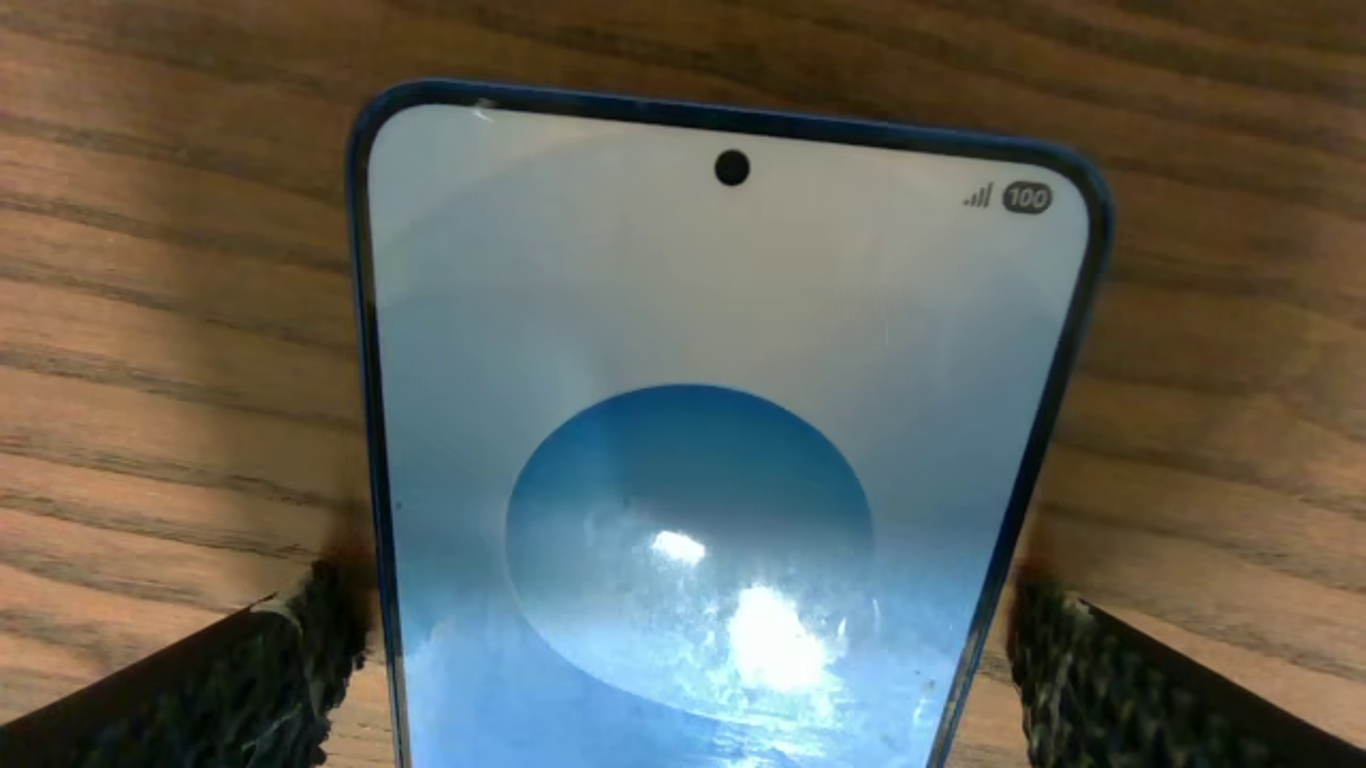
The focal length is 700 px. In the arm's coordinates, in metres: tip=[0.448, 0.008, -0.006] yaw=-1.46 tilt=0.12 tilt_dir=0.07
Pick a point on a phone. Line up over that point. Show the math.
Phone: pixel (722, 312)
Going straight down, the gripper lands at: (681, 629)
Offset right in the image ≈ 0.004 m
Offset up in the image ≈ 0.046 m
Image right, in the arm's axes = (cos(yaw), sin(yaw)) = (cos(-1.46), sin(-1.46)) = (0.111, -0.994)
Image up, in the arm's axes = (-sin(yaw), cos(yaw)) = (0.994, 0.111)
Move = offset right * image right + offset up * image up = 0.004 * (0.111, -0.994) + 0.046 * (0.994, 0.111) = (0.046, 0.001) m
Target = tip + move = (0.448, 0.008) + (0.046, 0.001) = (0.494, 0.009) m
Length of the move = sqrt(0.046^2 + 0.001^2) = 0.046 m
Lined up before the move (within 0.02 m)? 0.046 >= 0.02, so no
